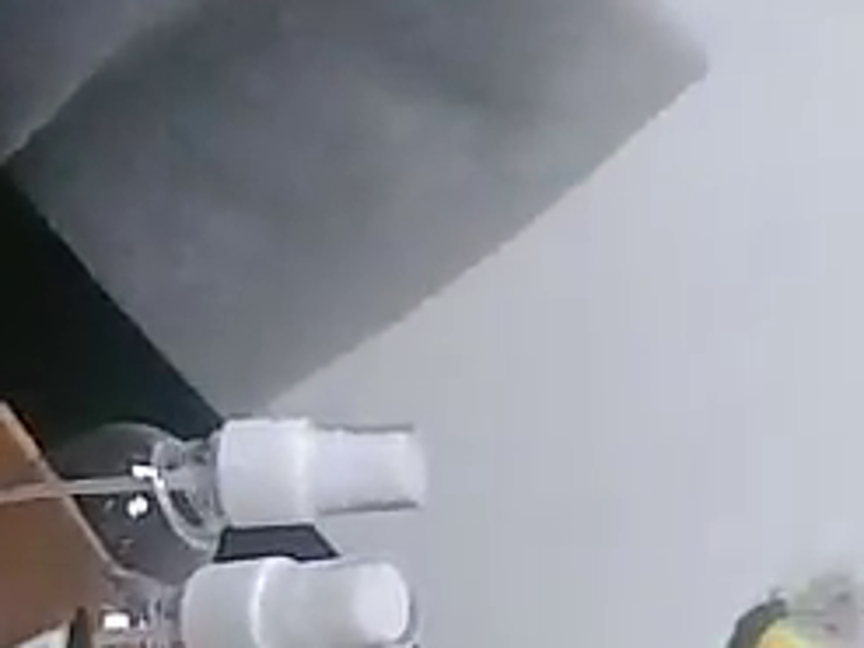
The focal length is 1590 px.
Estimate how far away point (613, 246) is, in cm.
94.9
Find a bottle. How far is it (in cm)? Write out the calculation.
Pixel: (257, 474)
Edges: (80, 505), (426, 488)
Size in pixels = √((426 − 80)² + (505 − 488)²) = 346 px
True size ≈ 7.3 cm
Distance = focal length × true size / size in pixels = 1590 × 7.3 / 346 = 33.5 cm
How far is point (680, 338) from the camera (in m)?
0.916
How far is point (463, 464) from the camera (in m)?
0.961
